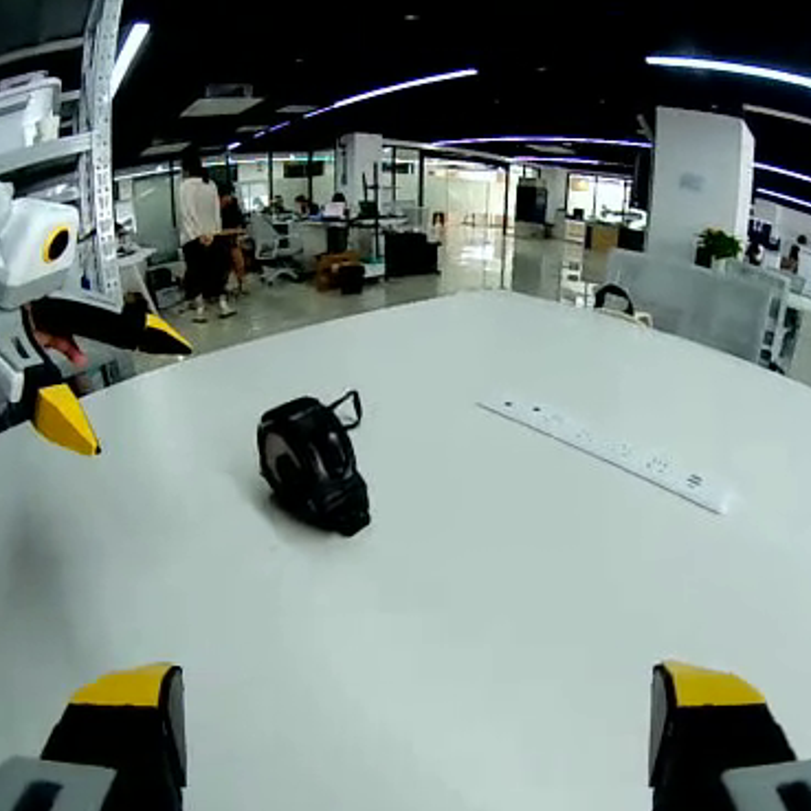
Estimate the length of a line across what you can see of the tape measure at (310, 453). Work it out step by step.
True size ≈ 9.6 cm
Edges: (306, 396), (317, 525)
Apparent size = √((317 - 306)² + (525 - 396)²) = 129 px
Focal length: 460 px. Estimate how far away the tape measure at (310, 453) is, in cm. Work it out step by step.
Depth = focal length × true size / apparent size = 460 × 9.6 / 129 = 34.2 cm
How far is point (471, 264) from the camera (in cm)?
515.5
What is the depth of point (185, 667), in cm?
23.0
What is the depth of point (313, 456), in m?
0.32
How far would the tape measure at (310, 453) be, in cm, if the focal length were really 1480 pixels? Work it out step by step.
Depth = focal length × true size / apparent size = 1480 × 9.6 / 129 = 110.1 cm
